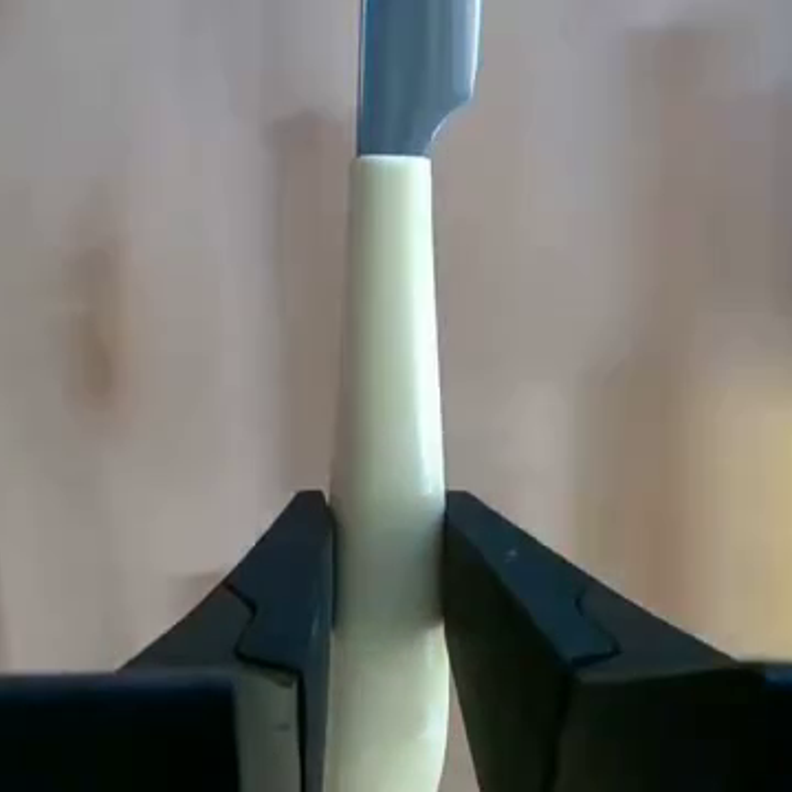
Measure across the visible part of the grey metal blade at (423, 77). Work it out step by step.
Physical span ≈ 1.5 cm
Opposite edges: (358, 76), (473, 79)
Apparent span = √((473 - 358)² + (79 - 76)²) = 115 px
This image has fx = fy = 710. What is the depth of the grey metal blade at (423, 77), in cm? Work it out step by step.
Distance = focal length · physical span / apparent span = 710 · 1.5 / 115 = 9.3 cm
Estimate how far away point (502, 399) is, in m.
0.243
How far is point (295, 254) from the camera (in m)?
0.220
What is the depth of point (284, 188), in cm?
21.6
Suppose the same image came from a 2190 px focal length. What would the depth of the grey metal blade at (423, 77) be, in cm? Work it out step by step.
Distance = focal length · physical span / apparent span = 2190 · 1.5 / 115 = 28.6 cm
